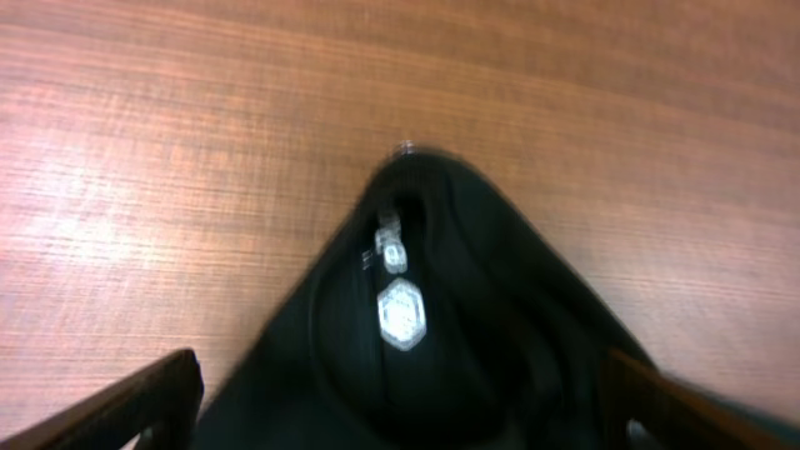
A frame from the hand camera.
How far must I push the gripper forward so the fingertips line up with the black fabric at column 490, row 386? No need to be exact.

The axial distance from the jaws to the black fabric at column 490, row 386 is 4cm.

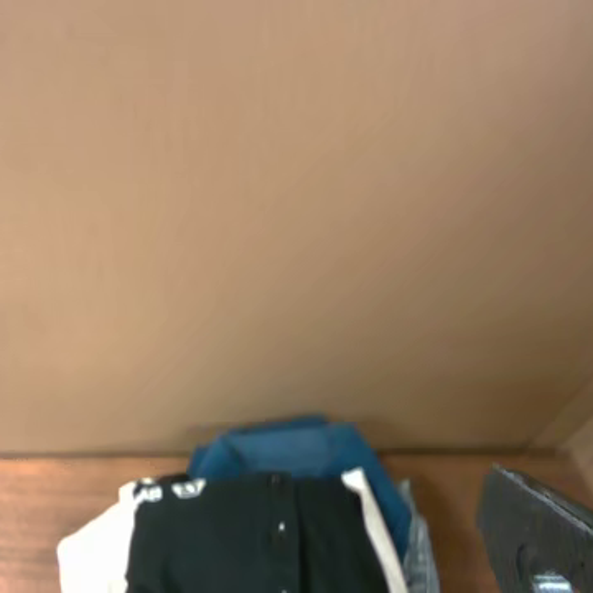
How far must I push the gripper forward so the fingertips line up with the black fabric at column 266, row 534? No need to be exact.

The axial distance from the jaws to the black fabric at column 266, row 534 is 18cm.

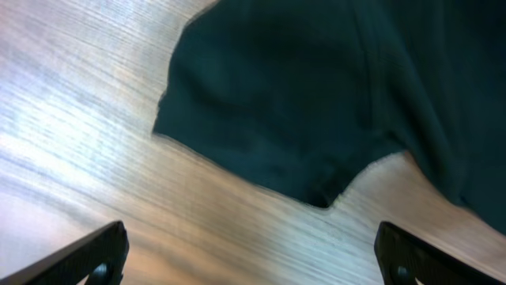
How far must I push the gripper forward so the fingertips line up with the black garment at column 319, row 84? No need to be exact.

The axial distance from the jaws to the black garment at column 319, row 84 is 10cm.

